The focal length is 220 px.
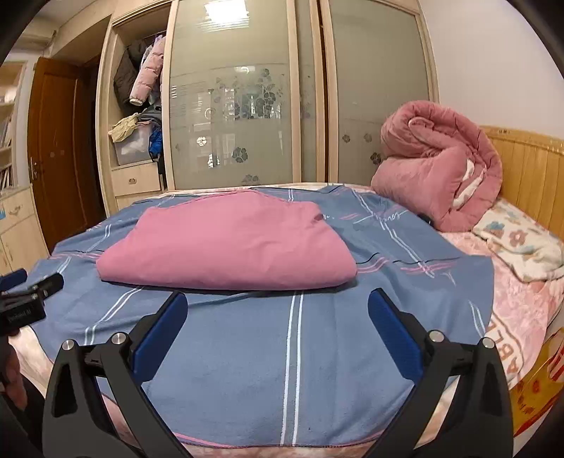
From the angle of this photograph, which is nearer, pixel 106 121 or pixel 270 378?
pixel 270 378

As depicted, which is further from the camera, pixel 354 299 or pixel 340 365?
pixel 354 299

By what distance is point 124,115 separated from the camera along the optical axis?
1196 mm

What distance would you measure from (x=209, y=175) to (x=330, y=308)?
44.28 inches

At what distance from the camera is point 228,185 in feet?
4.120

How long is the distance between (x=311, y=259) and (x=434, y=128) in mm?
851

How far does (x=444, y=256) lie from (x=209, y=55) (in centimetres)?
146.9

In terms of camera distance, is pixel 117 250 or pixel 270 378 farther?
pixel 117 250

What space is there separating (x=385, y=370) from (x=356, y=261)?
262 millimetres

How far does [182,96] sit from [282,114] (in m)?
0.618

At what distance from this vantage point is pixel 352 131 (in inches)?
45.34

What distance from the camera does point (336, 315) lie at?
30.5 cm

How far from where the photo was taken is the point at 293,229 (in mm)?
438

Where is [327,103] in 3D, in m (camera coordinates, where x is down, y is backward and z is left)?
(-0.749, -1.102, -0.288)

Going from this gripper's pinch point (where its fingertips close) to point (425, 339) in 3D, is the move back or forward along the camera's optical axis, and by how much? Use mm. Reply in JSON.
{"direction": "back", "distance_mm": 67}

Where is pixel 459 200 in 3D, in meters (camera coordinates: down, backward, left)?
(-0.110, -0.600, -0.674)

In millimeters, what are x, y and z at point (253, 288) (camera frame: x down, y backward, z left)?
(96, -351, 42)

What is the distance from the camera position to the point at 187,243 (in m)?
0.376

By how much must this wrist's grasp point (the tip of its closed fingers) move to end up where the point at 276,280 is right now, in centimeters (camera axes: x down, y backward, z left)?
(4.5, -21.9, 0.5)

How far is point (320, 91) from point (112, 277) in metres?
1.311

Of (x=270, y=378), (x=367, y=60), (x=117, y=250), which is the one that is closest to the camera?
(x=270, y=378)

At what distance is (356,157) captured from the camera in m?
1.216

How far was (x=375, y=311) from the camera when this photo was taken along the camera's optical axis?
104 millimetres

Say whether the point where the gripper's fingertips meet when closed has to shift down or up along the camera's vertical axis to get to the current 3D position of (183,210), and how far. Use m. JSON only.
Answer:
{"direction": "up", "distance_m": 0.089}

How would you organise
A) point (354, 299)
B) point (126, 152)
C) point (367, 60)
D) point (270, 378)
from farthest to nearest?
point (126, 152), point (367, 60), point (354, 299), point (270, 378)

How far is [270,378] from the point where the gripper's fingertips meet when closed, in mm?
160

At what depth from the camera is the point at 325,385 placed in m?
0.202
